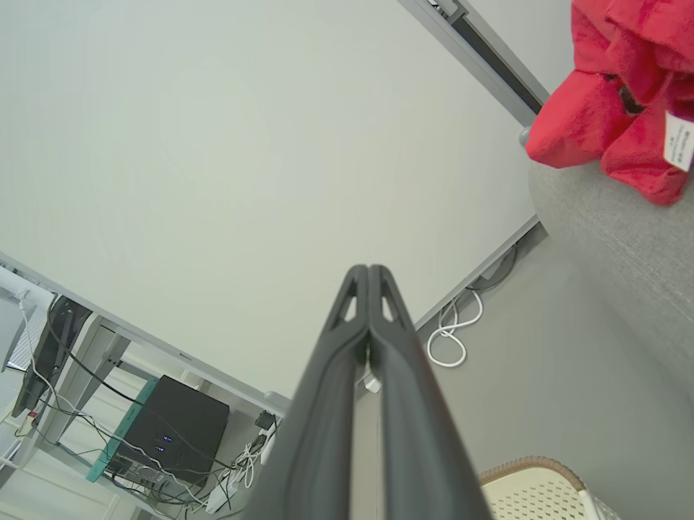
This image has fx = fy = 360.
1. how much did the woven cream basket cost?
can't tell from the photo
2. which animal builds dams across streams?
a beaver
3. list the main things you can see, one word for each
whiteboard, cloth, gripper, cables, basket, floor
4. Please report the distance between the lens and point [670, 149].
7.1 in or so.
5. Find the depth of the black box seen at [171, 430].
Estimated at 77.7 in.
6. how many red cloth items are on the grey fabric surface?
just one
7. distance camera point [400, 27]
23.5 in, roughly.
